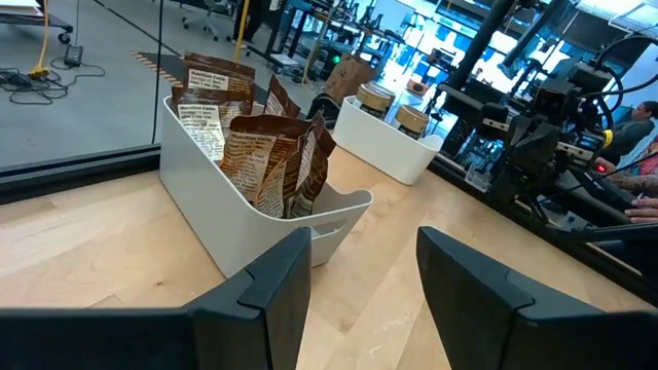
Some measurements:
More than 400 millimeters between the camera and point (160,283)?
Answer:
Nope
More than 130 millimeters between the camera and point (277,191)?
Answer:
Yep
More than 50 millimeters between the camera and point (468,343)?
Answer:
Yep
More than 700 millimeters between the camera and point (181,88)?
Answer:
Nope
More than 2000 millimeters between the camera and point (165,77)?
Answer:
Yep
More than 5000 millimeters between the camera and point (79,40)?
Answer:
Nope
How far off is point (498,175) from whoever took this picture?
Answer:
The camera is separated from point (498,175) by 696 millimeters.
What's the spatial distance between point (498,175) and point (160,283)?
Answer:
Point (498,175) and point (160,283) are 664 millimeters apart.
